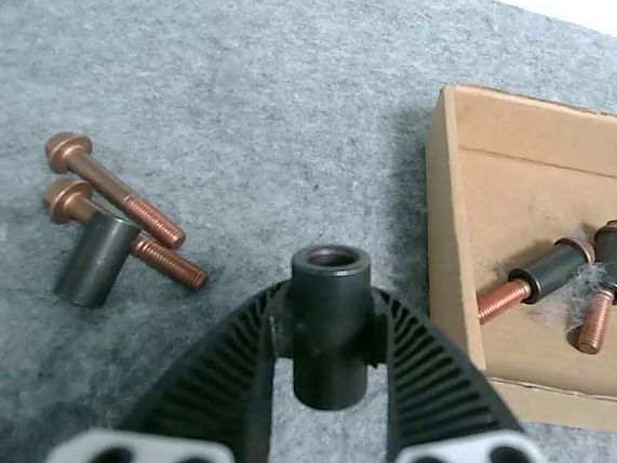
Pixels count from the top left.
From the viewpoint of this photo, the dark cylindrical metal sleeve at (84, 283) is one hundred seventy-six millimetres away.
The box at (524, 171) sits two hundred seventy-nine millimetres from the camera.
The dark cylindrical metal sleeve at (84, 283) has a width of eighteen millimetres.
